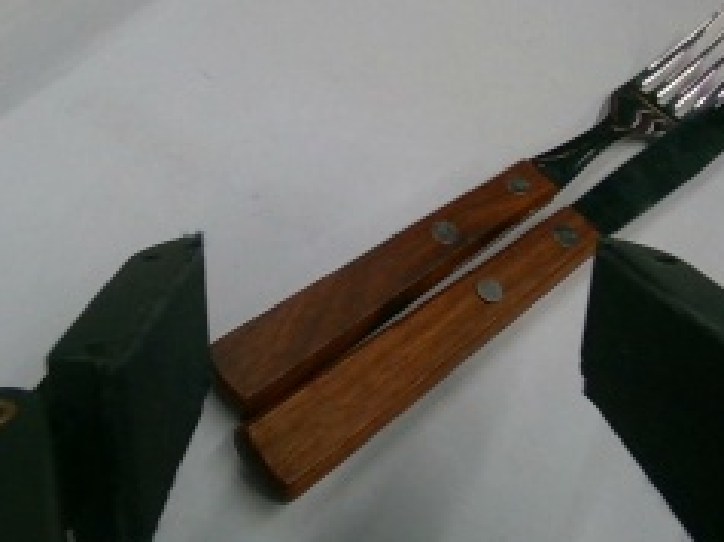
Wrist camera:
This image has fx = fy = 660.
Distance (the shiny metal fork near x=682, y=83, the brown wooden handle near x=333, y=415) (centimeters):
17.0
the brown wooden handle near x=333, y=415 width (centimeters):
1.5
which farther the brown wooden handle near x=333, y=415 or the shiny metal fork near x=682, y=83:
shiny metal fork
